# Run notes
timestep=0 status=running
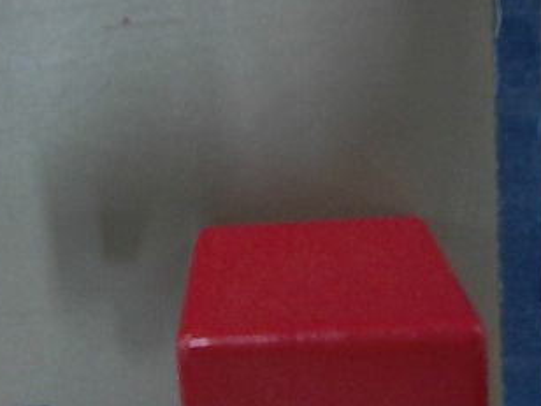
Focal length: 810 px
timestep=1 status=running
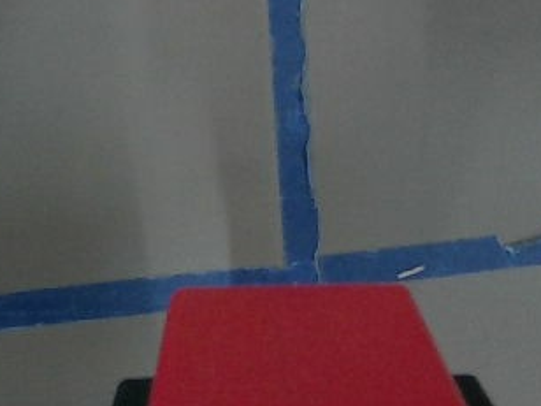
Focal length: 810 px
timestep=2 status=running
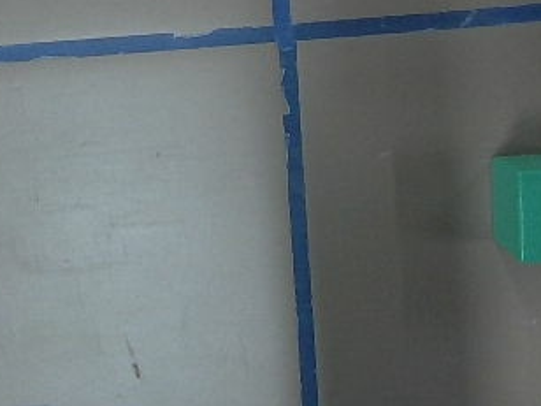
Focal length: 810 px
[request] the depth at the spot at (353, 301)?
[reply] 48.8 centimetres
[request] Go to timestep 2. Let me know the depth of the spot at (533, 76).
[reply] 46.2 centimetres
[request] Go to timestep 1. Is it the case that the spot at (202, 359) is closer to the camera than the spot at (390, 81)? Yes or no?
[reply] yes
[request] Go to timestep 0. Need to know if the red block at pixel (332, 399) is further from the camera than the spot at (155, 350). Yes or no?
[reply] no
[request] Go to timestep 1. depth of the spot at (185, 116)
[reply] 20.8 centimetres
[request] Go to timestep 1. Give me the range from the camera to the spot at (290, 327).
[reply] 15.9 centimetres
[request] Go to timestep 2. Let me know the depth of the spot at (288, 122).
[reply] 46.5 centimetres
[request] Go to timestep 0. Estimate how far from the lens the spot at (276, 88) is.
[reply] 16.8 centimetres
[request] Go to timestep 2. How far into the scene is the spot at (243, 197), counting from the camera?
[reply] 47.3 centimetres
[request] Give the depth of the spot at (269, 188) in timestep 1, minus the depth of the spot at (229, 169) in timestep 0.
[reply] 4.2 centimetres
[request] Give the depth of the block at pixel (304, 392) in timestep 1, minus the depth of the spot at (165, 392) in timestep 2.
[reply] -35.8 centimetres
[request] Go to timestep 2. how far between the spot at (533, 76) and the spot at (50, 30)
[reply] 27.4 centimetres
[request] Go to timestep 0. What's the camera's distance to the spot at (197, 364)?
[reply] 13.0 centimetres
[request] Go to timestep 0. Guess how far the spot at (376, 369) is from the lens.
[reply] 13.1 centimetres
